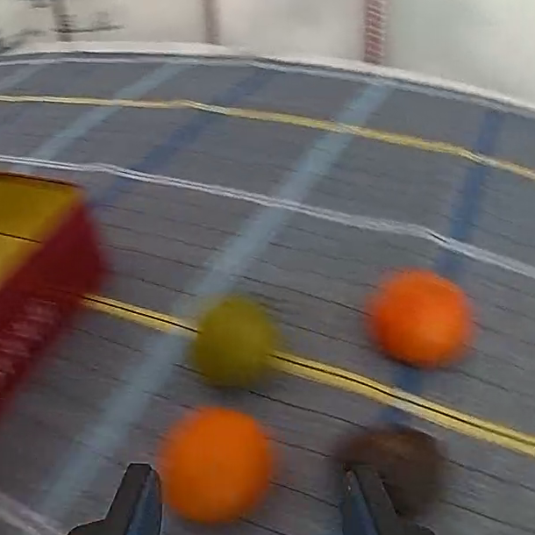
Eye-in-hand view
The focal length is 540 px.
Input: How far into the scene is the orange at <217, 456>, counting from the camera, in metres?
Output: Roughly 0.168 metres
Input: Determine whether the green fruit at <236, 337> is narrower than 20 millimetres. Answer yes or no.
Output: No
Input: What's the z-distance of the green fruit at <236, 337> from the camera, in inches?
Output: Roughly 7.9 inches
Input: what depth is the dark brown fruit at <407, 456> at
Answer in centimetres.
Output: Roughly 16.7 centimetres
